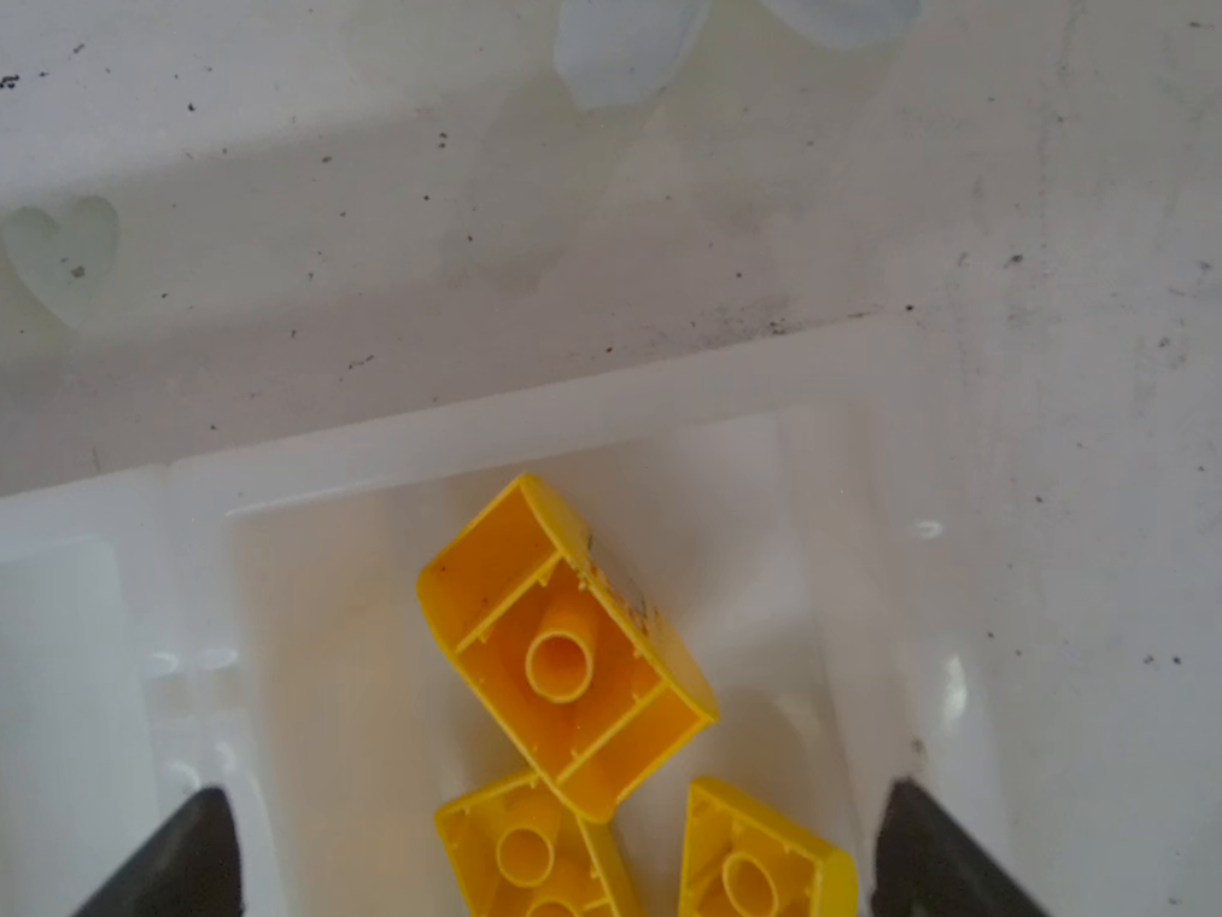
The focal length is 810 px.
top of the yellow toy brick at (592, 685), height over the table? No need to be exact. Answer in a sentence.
Its top is 5 cm up.
